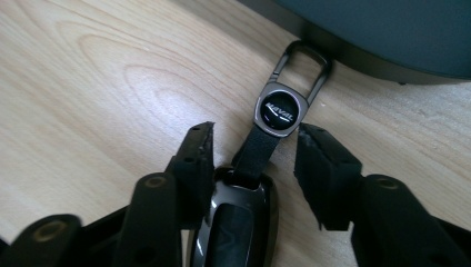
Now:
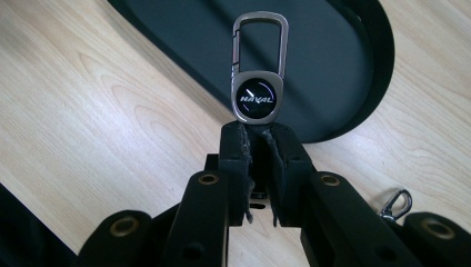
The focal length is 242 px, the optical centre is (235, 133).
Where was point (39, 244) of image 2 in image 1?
out of view
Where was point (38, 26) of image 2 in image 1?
out of view
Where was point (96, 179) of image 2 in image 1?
[95, 201]
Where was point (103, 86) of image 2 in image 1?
[65, 42]
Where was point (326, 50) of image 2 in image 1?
out of view
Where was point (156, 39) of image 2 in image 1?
out of view
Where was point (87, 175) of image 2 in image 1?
[81, 196]
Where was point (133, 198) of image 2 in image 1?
hidden
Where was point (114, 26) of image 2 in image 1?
out of view
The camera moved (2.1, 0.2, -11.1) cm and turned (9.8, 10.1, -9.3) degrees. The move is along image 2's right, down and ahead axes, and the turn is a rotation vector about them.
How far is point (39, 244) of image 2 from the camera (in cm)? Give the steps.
Match in image 1: out of view, so can't triangulate
Estimated depth ≈ 22.6 cm
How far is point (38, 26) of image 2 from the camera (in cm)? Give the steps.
Match in image 1: out of view, so can't triangulate
Estimated depth ≈ 23.2 cm
